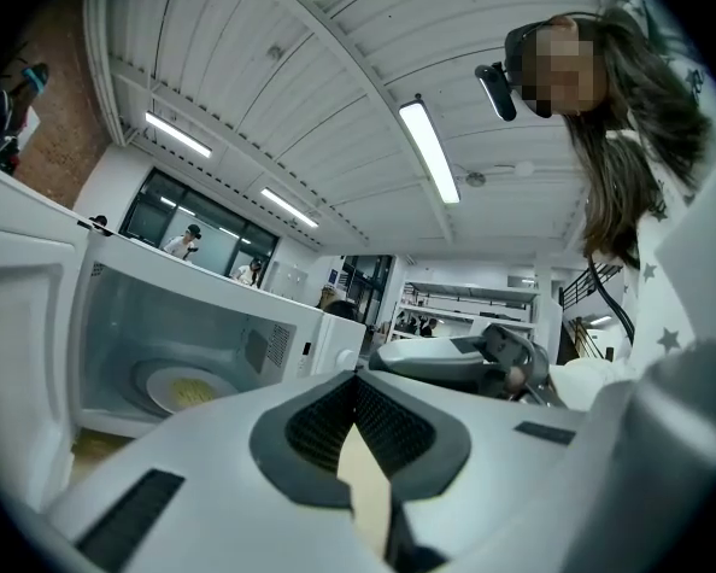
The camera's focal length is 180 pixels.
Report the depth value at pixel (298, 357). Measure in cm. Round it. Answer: 28 cm.
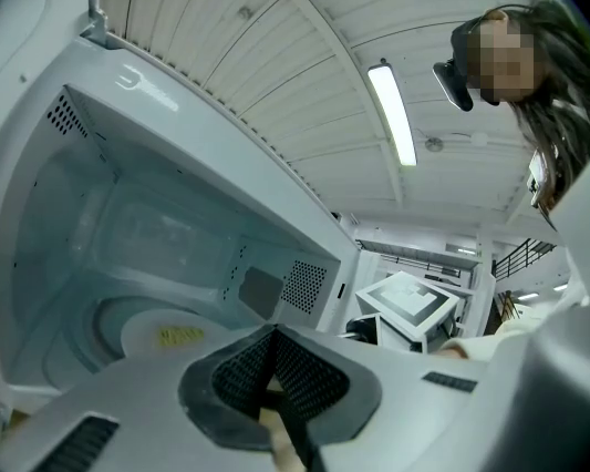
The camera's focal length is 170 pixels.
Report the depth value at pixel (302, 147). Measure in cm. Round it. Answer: 281 cm.
